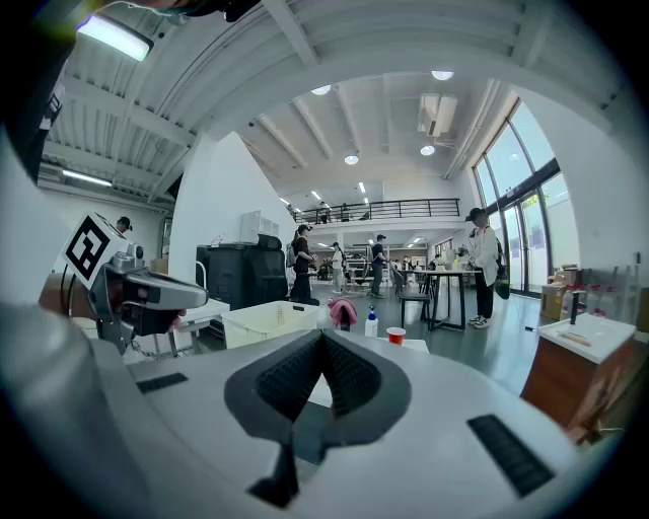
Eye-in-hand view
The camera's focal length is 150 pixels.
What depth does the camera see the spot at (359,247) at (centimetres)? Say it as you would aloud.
seven hundred two centimetres
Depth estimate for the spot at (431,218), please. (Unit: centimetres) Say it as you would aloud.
five hundred ten centimetres
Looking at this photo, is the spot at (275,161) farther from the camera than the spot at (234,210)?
yes
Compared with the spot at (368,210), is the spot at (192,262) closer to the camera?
yes
